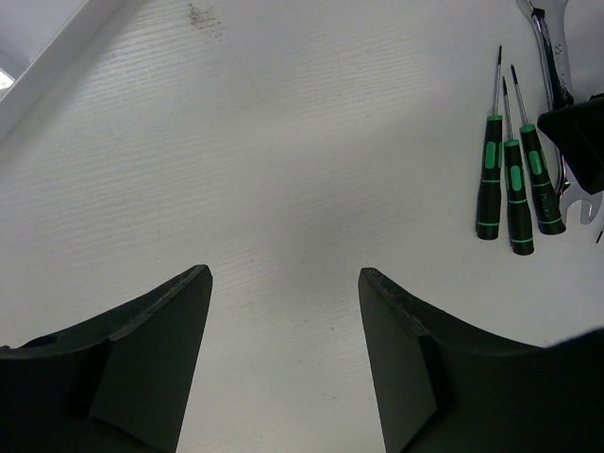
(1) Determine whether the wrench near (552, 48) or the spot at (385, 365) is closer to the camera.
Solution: spot at (385, 365)
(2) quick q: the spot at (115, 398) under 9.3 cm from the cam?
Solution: yes
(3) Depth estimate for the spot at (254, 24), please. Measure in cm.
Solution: 22.9
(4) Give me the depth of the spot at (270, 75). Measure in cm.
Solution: 23.9
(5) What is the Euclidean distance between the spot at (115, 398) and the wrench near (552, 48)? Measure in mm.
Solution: 348
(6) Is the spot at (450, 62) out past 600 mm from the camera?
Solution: no
